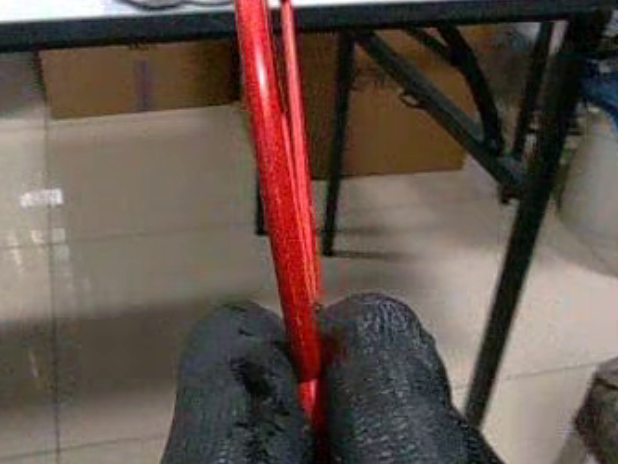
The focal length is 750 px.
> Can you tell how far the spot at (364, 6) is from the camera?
54.9cm
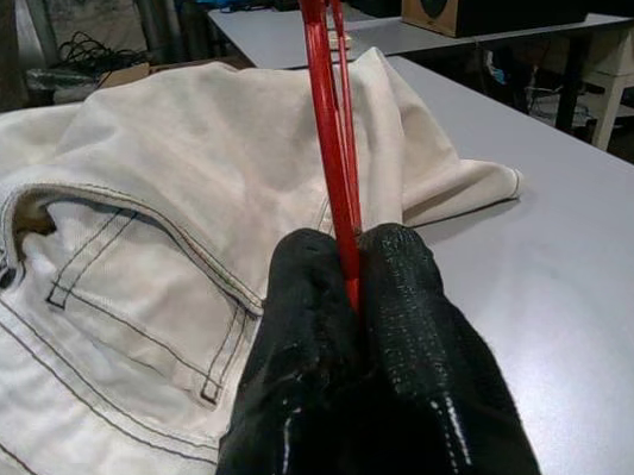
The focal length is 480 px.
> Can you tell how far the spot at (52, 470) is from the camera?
15.7cm
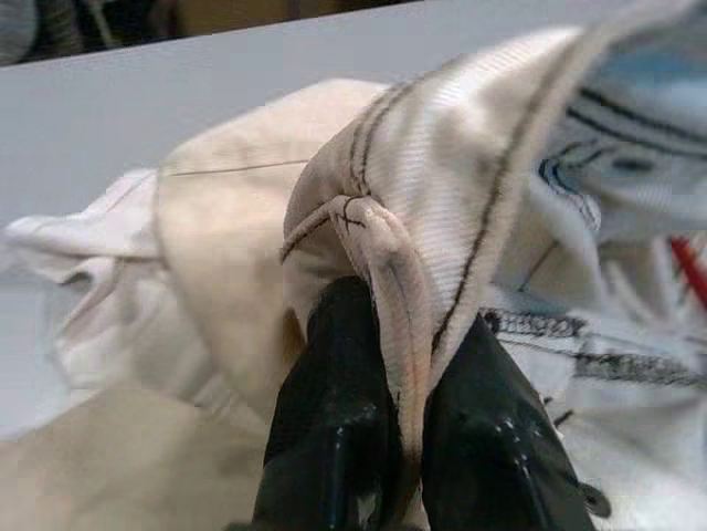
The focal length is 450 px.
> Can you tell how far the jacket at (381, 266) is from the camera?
6.3cm
